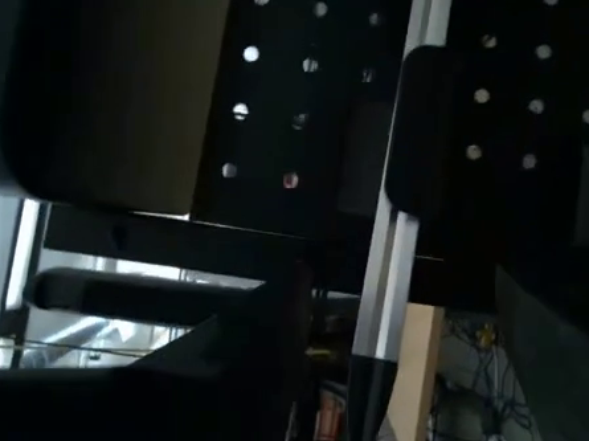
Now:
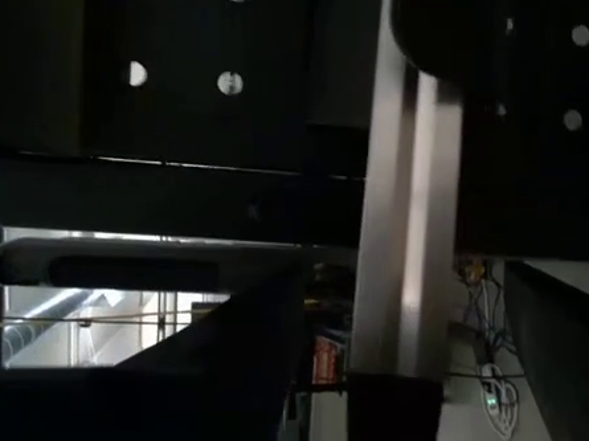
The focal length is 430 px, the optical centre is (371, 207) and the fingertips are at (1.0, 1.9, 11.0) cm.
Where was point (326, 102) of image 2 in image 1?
[350, 192]
